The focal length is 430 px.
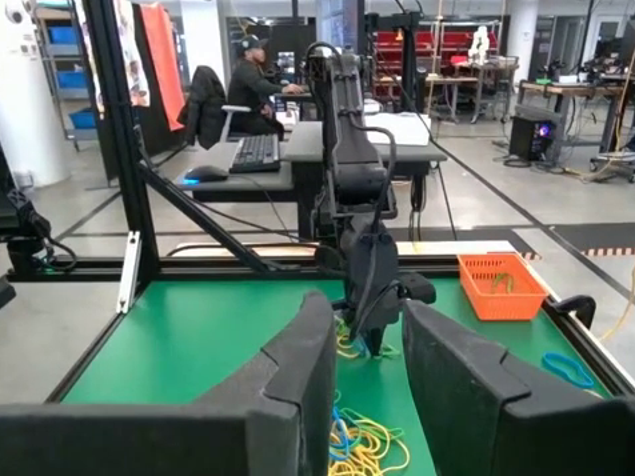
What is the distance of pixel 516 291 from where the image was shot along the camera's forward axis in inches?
30.14

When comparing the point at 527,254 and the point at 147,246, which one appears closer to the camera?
the point at 147,246

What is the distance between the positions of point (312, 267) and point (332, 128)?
0.342 metres

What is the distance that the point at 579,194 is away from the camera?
3.717 meters

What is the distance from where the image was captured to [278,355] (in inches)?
2.90

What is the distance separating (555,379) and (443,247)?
894 mm

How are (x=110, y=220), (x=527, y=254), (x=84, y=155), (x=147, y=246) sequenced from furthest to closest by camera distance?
(x=84, y=155) > (x=110, y=220) > (x=527, y=254) > (x=147, y=246)

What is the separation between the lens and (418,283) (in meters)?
0.594

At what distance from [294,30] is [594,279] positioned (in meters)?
3.405

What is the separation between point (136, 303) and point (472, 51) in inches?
195.73

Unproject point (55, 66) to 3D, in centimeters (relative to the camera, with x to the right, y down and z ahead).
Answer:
(-249.8, -164.2, 420.1)

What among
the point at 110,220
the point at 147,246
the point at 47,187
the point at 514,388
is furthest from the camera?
the point at 47,187

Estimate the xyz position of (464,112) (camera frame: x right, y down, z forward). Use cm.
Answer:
(183.9, -156.0, 535.1)

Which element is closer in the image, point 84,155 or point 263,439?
point 263,439

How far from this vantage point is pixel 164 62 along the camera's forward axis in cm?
408.6

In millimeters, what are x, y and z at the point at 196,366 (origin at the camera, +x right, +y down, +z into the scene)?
(-169, 180, 615)

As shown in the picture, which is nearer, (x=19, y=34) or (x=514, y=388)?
(x=514, y=388)

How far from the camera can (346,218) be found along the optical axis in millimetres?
525

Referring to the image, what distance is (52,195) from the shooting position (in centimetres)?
379.3

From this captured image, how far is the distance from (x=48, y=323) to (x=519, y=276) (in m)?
2.328

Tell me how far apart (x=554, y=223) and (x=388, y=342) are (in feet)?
9.774

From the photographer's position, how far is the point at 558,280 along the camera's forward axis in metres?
2.393

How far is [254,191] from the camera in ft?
3.915
